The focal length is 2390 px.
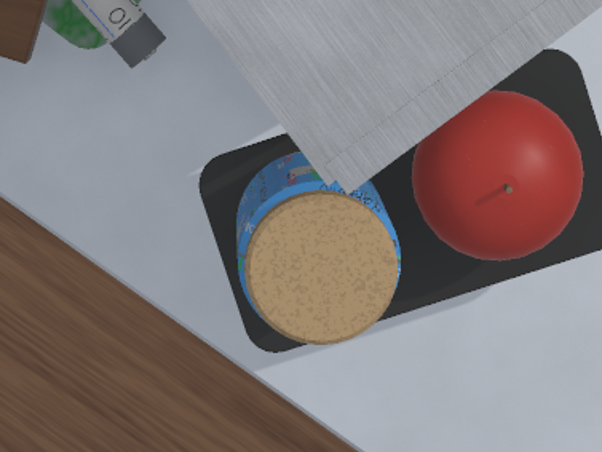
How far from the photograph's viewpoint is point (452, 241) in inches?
38.68

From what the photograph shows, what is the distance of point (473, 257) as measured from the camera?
3.382ft

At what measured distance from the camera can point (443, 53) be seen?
31.35 inches

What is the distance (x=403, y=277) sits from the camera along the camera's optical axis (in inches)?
40.59

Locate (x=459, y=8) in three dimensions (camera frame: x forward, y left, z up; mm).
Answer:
(794, -52, 72)

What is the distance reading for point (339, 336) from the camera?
2.997ft

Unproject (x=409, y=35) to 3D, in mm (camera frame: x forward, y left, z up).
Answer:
(795, -36, 63)

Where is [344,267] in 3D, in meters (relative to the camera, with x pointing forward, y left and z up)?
(0.909, -0.016, -0.016)

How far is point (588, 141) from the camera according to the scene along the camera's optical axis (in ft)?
3.361

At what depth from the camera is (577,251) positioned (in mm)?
1032

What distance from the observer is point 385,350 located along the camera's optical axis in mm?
1101

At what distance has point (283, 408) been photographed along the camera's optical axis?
6.075 feet
